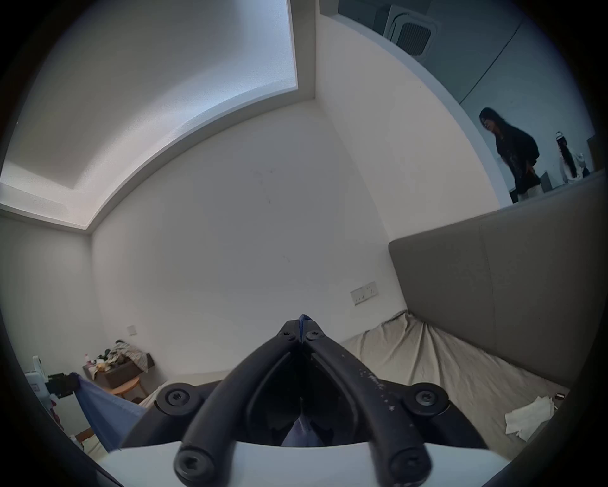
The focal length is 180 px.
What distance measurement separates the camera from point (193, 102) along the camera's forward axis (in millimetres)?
1142

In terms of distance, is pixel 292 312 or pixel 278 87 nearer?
pixel 292 312

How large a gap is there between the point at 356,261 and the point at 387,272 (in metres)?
0.223

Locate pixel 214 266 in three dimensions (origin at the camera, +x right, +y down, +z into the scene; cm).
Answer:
(-62.2, 15.8, 115.0)

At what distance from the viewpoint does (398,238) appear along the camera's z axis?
0.995 meters

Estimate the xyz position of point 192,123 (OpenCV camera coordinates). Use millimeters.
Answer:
(-1041, -1123, 1220)

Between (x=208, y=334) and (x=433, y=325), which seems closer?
(x=433, y=325)

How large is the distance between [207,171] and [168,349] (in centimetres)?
156.4

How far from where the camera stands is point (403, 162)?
678mm

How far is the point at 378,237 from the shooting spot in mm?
1115

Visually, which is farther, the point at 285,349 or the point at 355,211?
the point at 355,211

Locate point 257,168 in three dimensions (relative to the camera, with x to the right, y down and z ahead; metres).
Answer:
(-0.337, -0.551, 1.211)

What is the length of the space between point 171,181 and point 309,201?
1237 millimetres

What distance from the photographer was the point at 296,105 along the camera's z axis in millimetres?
1262

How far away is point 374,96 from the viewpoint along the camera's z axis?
60.9 cm

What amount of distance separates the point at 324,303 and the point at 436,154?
0.986m

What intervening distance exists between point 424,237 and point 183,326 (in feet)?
5.447

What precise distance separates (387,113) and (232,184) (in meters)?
1.084

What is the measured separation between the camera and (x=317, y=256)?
3.687ft

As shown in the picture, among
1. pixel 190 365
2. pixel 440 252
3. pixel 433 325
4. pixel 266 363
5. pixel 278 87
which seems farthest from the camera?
pixel 278 87

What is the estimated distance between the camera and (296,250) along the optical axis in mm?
1134

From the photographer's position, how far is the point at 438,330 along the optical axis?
669 mm

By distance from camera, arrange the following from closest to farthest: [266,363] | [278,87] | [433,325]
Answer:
[266,363], [433,325], [278,87]
